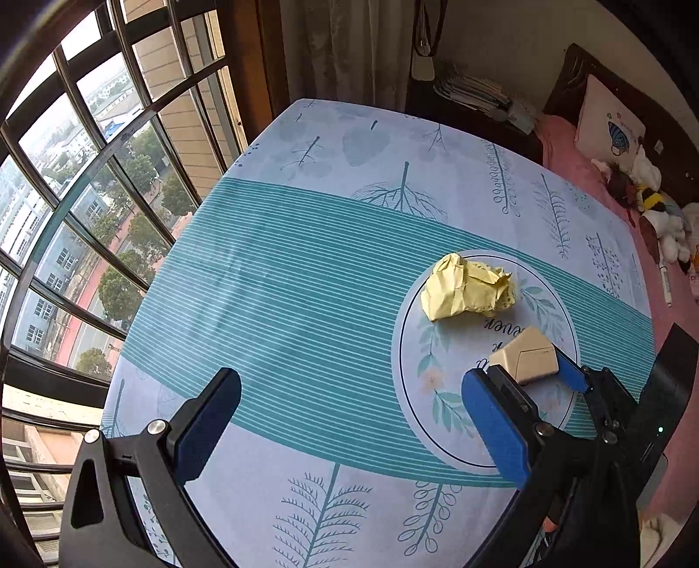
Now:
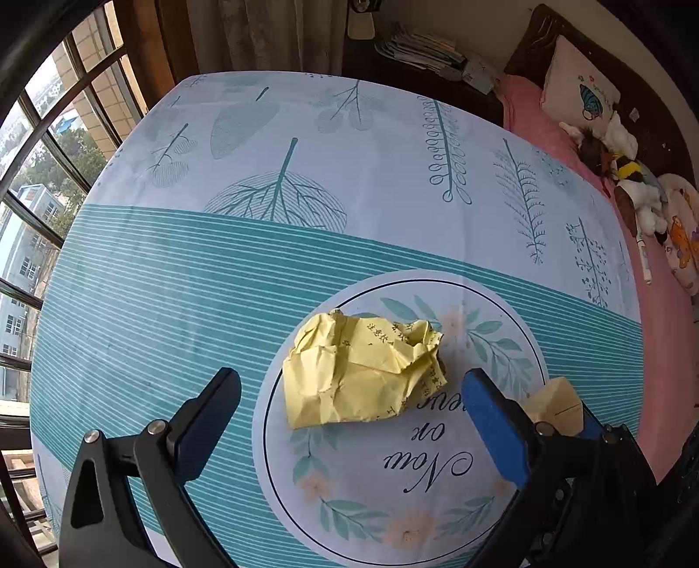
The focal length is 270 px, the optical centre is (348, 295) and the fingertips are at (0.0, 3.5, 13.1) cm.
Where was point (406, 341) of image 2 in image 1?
[494, 271]
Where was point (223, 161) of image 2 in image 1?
[358, 168]
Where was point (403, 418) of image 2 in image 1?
[487, 335]
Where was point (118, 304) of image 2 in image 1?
[277, 247]
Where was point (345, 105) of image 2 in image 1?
[435, 143]
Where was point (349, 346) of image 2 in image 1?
[467, 270]
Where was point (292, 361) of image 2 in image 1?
[437, 274]
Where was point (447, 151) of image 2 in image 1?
[503, 181]
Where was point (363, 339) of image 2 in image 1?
[473, 268]
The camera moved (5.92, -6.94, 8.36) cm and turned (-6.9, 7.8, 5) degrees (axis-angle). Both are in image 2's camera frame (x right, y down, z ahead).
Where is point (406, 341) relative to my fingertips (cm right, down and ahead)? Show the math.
In image 1: (494, 271)
Lens distortion: large, but it has little effect on this depth
With the camera's turn undone = (494, 271) rotated by (6.9, -7.8, -5) degrees = (448, 230)
Shift in y = 230 - 341 = -111 px
Pixels from centre = 230 - 295 = -65 px
Depth = (focal length * move down - pixels from centre * move ahead) / shift = (270 * (-6.94) - (-65) * 8.36) / (-111) = (-1873.8 - (-543.4)) / (-111) = -1330.4 / (-111) = 12.0 cm
Right of the camera = (x - centre x) * depth / focal length = (406 - 348) * 12.0 / 270 = 2.6 cm
Down from the camera = (y - centre y) * depth / focal length = (341 - 295) * 12.0 / 270 = 2.0 cm
Offset = (right, down, depth) - fingertips = (2.6, 2.0, 12.0) - (0.0, 3.5, 13.1) = (2.6, -1.5, -1.1) cm
Between the fingers? maybe
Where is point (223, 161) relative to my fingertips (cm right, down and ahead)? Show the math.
In image 1: (358, 168)
Lens distortion: too large to triangulate
Estimated depth ≈ 17.6 cm
Right of the camera ≈ -9.8 cm
Down from the camera ≈ -10.5 cm
Offset = (right, down, depth) - fingertips = (-9.8, -10.5, 17.6) - (0.0, 3.5, 13.1) = (-9.8, -14.0, 4.5) cm
Between the fingers? no
